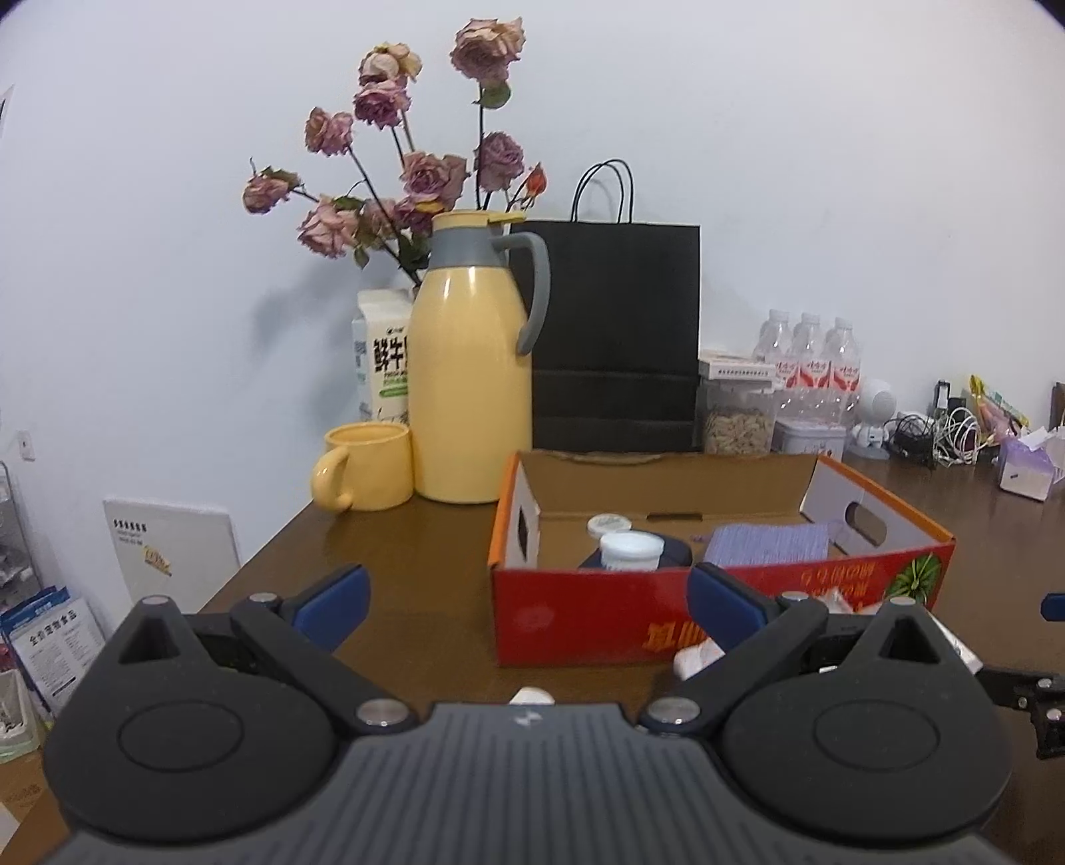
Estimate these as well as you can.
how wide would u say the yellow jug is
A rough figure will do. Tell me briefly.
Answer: roughly 5 inches
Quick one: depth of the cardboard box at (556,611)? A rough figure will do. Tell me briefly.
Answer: It's about 10 inches away.
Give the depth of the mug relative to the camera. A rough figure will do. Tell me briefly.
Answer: It's 19 inches away.
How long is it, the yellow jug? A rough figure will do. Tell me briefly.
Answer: About 12 inches.
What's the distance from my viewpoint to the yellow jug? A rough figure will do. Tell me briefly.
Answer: Close to 19 inches.
